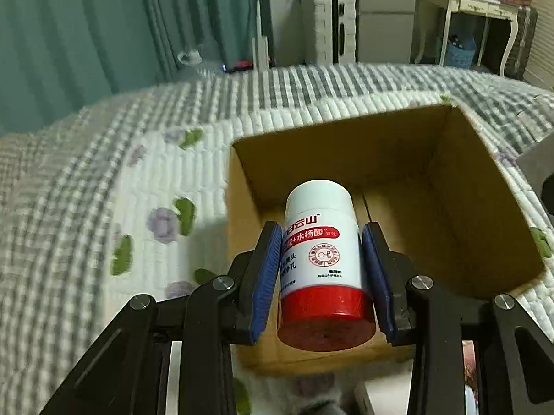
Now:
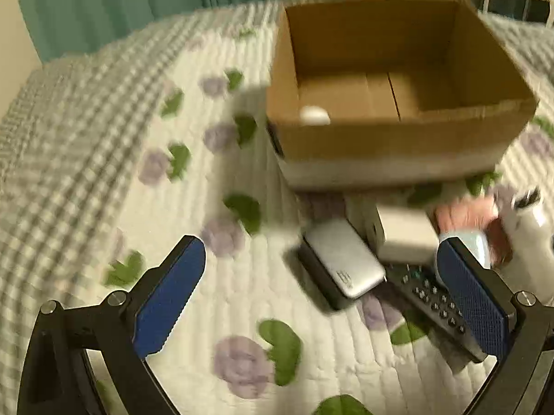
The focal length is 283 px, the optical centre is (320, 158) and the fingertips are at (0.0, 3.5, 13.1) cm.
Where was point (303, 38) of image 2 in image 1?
[260, 174]
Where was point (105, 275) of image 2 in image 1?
out of view
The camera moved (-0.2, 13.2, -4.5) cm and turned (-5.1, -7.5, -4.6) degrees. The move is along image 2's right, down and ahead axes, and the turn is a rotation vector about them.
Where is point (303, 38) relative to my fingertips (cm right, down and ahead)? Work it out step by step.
In image 1: (260, 174)
Lens distortion: too large to triangulate
Estimated depth ~ 31.2 cm
Right of the camera ~ -2.0 cm
Down from the camera ~ -14.3 cm
Offset = (right, down, depth) - fingertips = (-2.0, -14.3, 31.2) - (0.0, 3.5, 13.1) = (-2.0, -17.8, 18.1) cm
Is that point where the fingertips would close? no
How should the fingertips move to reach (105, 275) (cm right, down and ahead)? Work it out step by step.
In image 1: out of view, so can't triangulate
Estimated depth ~ 16.0 cm
Right of the camera ~ -17.0 cm
Down from the camera ~ 9.2 cm
Offset = (right, down, depth) - fingertips = (-17.0, 9.2, 16.0) - (0.0, 3.5, 13.1) = (-17.0, 5.7, 2.9) cm
Is that point where the fingertips would close? no
